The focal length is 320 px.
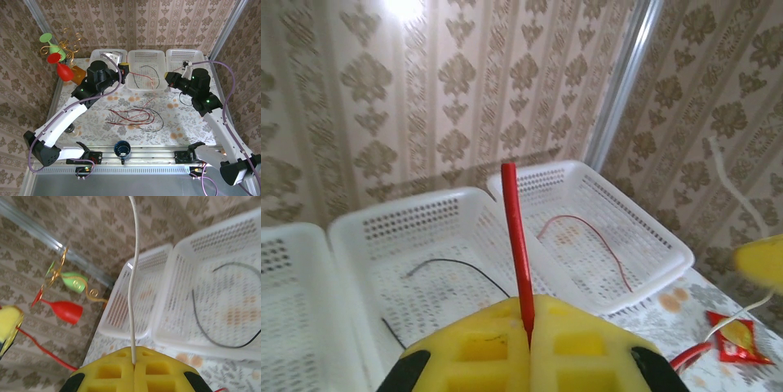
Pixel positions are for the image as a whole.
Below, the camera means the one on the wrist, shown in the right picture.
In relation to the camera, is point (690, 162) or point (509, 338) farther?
point (690, 162)

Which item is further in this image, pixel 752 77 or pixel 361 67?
pixel 752 77

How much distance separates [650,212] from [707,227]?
144mm

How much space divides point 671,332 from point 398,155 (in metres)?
0.57

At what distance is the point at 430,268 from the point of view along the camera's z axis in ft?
1.84

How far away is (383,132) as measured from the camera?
0.51 meters

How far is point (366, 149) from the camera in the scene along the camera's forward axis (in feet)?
1.66

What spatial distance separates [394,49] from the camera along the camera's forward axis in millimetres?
447

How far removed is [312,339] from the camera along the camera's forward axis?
0.43 m

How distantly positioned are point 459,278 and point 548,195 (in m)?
0.30

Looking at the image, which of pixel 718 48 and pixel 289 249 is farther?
pixel 718 48

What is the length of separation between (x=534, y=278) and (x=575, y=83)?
0.45 metres

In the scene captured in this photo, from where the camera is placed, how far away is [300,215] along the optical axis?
19.80 inches

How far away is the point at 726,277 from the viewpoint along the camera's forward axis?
69.7 centimetres

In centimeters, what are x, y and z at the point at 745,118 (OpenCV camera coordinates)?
(41.8, -14.9, 59.5)

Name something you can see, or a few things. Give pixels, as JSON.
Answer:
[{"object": "red cable", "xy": [515, 237]}]

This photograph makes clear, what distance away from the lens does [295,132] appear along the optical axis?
433mm

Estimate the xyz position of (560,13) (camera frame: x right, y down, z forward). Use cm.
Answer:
(6.4, -33.4, 57.6)
